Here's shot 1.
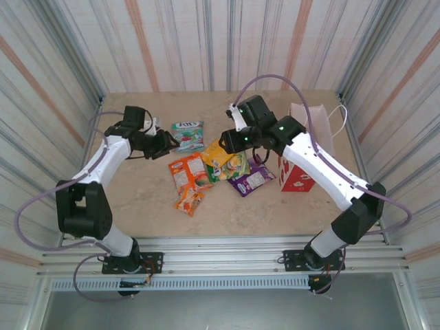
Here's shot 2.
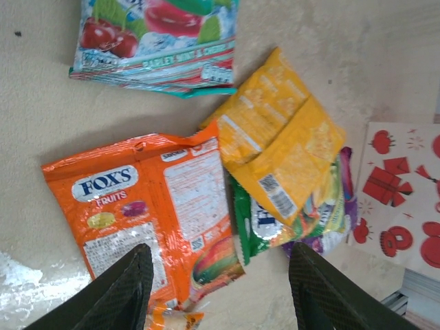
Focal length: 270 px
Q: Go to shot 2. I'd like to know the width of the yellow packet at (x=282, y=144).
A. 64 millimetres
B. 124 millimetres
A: B
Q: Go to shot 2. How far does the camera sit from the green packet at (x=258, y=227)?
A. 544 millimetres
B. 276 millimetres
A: B
